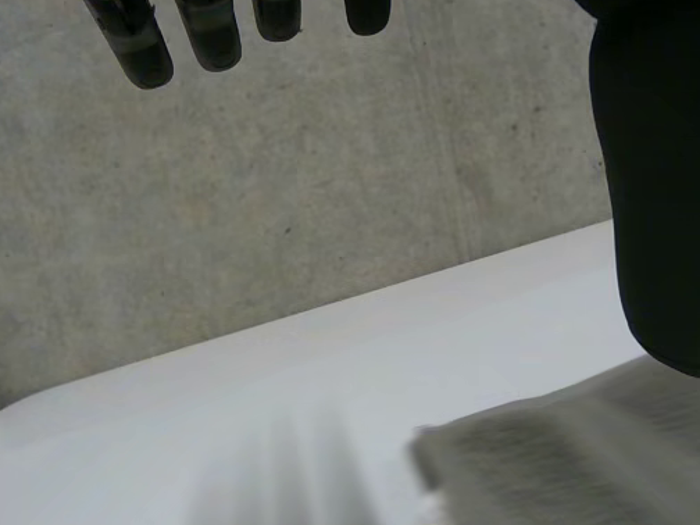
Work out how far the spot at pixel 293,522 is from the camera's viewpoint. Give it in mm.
About 309 mm.
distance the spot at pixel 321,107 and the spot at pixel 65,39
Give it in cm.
About 27.4 cm.
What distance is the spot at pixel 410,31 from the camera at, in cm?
About 63.0 cm.
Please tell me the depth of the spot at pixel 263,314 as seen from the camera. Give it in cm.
About 65.9 cm.
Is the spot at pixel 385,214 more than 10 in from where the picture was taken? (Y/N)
Y.
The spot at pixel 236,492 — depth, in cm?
About 35.1 cm.
